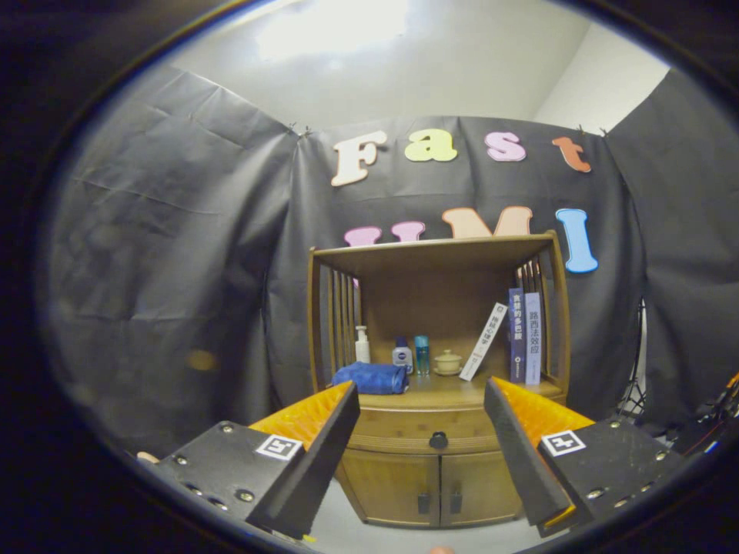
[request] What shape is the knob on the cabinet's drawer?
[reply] The drawer knob is round.
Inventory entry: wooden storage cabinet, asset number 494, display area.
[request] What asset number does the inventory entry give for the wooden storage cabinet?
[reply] Asset number 494.
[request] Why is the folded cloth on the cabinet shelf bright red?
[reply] The folded cloth on the shelf is actually blue, not red.
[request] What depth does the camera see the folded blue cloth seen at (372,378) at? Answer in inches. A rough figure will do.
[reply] I'd estimate 21 inches.
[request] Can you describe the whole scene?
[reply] A wooden cabinet with an open shelf, a drawer and two lower doors stands in front of black sheeting decorated with large colourful letters. On the shelf are a blue cloth, some bottles, a small lidded pot and a few books. Two gripper jaws with black and orange parts reach in from the bottom of the view.
